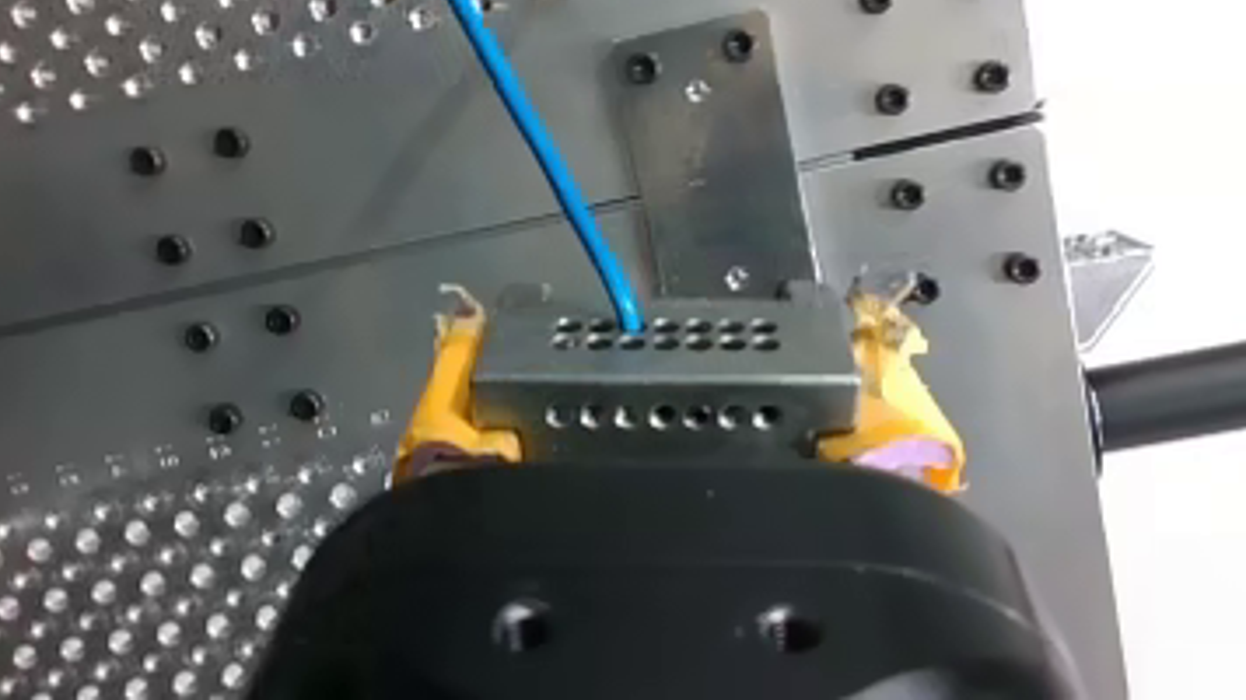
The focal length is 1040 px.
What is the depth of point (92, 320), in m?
0.367
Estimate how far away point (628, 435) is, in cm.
11.9
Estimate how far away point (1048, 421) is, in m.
0.342
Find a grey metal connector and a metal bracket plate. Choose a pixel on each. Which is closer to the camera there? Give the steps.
Grey metal connector: at (663, 386), depth ≈ 11.6 cm
Metal bracket plate: at (712, 159), depth ≈ 33.1 cm
Depths: 11.6 < 33.1
Closer to the camera: grey metal connector
